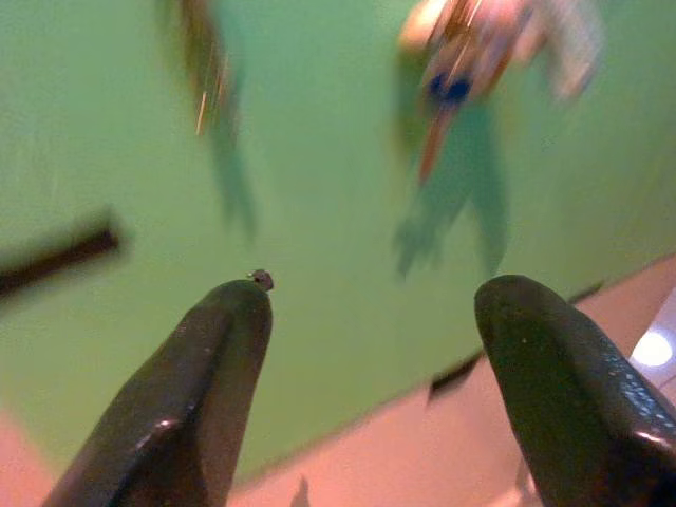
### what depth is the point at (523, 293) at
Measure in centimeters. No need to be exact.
about 9 cm

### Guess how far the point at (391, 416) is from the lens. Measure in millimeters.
about 311 mm

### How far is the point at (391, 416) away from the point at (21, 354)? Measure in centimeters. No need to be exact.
about 24 cm

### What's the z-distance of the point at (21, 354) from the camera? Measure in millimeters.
about 141 mm

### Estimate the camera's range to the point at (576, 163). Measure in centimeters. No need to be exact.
about 25 cm

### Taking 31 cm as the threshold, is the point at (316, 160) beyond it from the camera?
no

